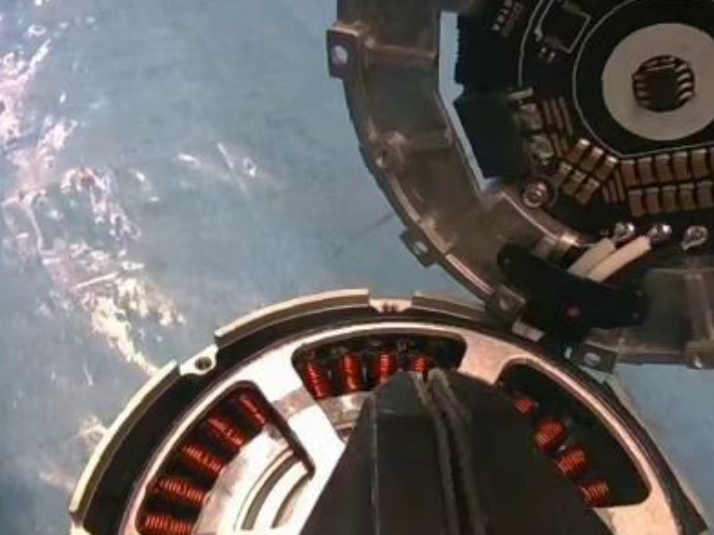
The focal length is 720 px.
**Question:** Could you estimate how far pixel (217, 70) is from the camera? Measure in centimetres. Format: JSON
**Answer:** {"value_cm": 23.9}

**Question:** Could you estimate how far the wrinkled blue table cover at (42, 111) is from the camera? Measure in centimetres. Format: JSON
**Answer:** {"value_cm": 21.6}

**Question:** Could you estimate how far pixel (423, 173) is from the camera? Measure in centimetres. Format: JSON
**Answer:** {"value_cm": 12.3}

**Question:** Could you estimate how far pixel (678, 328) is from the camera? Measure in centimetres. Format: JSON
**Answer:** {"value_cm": 11.5}

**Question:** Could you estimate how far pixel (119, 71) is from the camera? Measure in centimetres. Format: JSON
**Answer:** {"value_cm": 23.4}

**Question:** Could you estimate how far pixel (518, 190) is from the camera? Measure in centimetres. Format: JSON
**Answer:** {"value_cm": 11.8}

